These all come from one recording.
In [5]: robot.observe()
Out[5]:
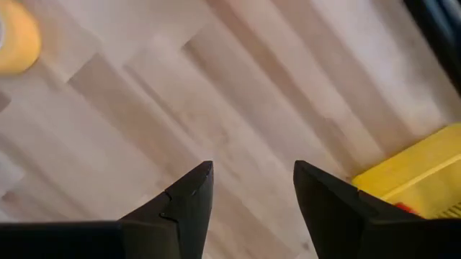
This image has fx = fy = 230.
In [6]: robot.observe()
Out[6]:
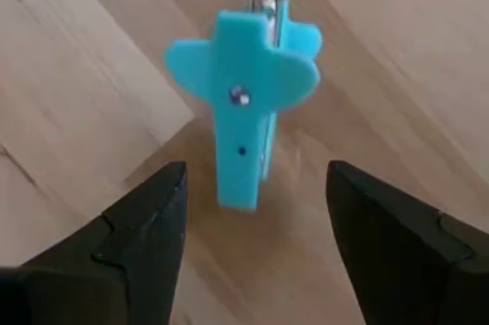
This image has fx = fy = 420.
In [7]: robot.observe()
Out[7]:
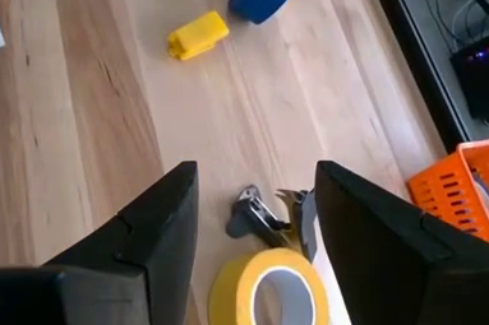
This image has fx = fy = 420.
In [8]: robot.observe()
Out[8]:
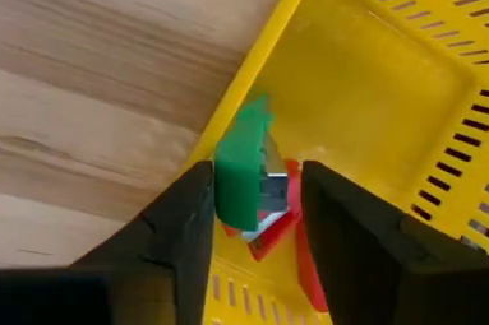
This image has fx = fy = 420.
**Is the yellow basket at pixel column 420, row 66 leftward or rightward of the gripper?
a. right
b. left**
a

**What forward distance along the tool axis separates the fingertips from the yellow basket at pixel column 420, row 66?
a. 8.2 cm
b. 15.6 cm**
a

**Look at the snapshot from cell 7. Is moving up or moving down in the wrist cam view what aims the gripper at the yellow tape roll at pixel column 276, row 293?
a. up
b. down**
b

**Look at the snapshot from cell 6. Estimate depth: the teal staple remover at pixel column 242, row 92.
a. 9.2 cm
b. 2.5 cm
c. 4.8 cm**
a

